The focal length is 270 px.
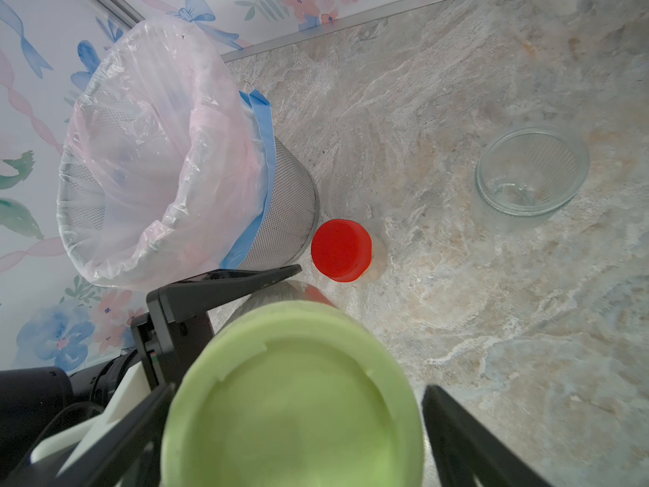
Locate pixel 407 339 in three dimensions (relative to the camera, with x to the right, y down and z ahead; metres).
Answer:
(0.116, 0.127, 0.399)

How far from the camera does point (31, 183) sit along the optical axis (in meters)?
0.473

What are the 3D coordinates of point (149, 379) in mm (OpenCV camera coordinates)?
(-102, 73, 150)

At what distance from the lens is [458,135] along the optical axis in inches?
16.24

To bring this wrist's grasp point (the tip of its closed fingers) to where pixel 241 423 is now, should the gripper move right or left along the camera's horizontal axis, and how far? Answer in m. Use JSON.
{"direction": "left", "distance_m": 0.018}

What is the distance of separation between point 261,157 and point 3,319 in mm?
583

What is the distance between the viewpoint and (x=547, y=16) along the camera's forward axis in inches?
15.38

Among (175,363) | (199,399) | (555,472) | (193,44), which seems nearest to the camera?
(199,399)

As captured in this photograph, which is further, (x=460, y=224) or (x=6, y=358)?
(x=6, y=358)

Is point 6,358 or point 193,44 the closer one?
point 193,44

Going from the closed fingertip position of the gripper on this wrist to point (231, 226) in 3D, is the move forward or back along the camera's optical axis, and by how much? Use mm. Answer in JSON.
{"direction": "forward", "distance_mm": 182}

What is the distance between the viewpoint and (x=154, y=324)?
14.7 centimetres

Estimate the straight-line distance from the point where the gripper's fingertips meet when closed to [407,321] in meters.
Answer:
0.336

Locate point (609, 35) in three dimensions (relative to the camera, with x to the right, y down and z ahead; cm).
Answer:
(34.3, -23.3, 36.1)

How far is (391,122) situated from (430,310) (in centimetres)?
28.1

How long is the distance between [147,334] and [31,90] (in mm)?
633

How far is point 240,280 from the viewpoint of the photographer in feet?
0.520

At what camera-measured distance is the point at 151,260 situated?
0.771 ft

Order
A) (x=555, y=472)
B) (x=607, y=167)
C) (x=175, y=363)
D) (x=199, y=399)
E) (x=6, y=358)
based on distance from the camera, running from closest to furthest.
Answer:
1. (x=199, y=399)
2. (x=175, y=363)
3. (x=555, y=472)
4. (x=607, y=167)
5. (x=6, y=358)

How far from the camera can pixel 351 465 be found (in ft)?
0.275

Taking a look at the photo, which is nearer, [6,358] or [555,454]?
[555,454]

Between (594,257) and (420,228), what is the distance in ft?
0.613

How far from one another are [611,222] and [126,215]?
1.908ft

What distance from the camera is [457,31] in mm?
436

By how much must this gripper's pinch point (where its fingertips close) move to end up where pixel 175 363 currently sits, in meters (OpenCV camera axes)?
(-0.078, 0.013, 0.054)

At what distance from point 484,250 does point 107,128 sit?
0.529 m

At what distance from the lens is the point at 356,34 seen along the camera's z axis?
51.0cm
